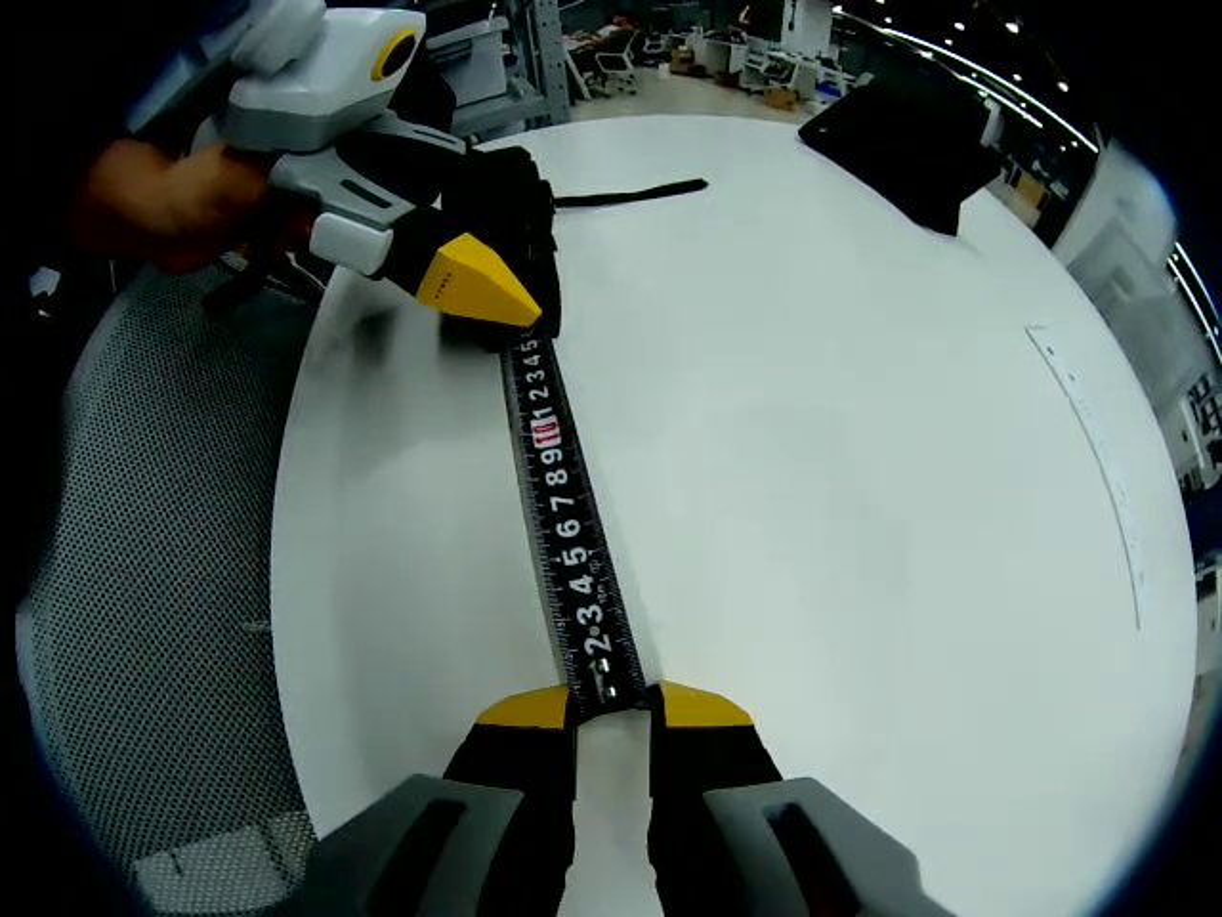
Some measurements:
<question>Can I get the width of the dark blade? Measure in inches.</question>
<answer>1 inch</answer>
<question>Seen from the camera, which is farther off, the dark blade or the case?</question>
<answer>the case</answer>
